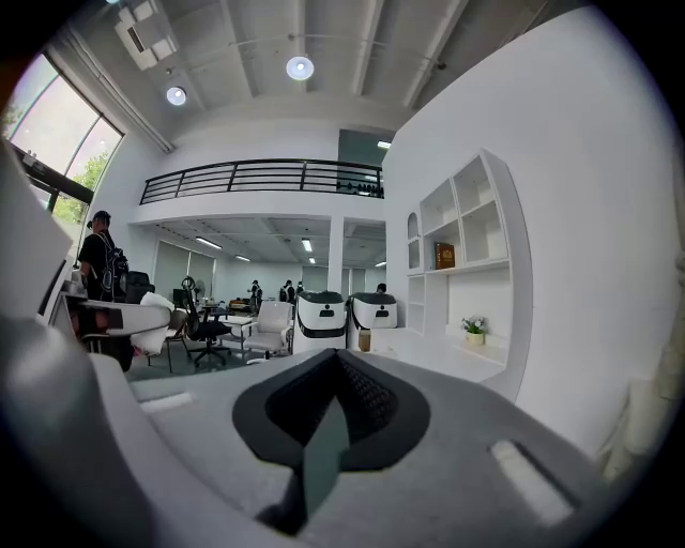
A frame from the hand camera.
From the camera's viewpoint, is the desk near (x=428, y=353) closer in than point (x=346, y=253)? Yes.
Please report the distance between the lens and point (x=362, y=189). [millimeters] Around 3037 millimeters.
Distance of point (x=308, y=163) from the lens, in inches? Around 115.1 inches.
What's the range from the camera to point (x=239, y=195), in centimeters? Around 253.7 centimeters.
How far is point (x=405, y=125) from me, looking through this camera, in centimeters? Around 187.2 centimeters.
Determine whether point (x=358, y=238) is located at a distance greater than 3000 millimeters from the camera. Yes.
